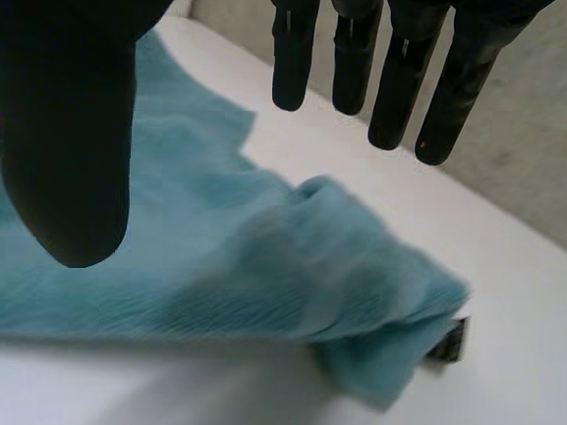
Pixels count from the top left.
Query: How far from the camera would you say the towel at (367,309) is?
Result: 0.198 meters.
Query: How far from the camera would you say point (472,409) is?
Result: 0.269 meters.
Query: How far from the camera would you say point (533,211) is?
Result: 0.639 meters.
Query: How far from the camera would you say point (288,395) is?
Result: 0.228 meters.
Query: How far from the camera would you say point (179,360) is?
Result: 0.221 meters.
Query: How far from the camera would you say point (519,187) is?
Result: 0.641 meters.
